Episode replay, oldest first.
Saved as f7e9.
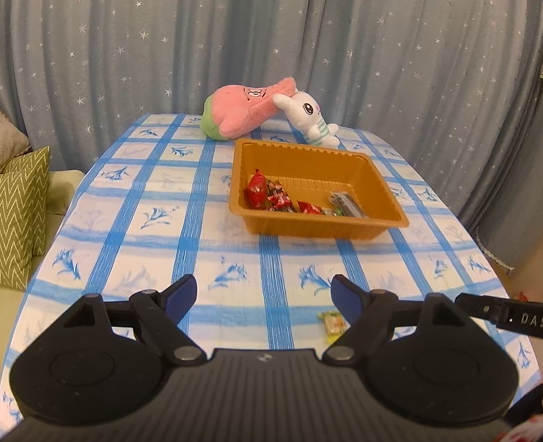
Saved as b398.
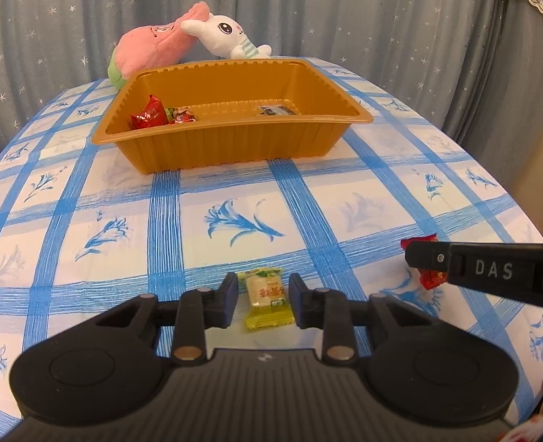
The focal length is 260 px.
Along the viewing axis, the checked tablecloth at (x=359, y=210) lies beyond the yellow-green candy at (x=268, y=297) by 3 inches.
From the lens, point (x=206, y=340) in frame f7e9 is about 10 inches away.
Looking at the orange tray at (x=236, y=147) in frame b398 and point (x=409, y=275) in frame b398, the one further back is the orange tray at (x=236, y=147) in frame b398.
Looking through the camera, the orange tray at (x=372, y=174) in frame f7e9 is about 18 inches away.
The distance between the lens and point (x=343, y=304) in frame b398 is 3 inches.
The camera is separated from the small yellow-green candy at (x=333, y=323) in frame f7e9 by 11 inches.
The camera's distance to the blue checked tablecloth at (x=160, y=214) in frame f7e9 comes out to 15 inches.
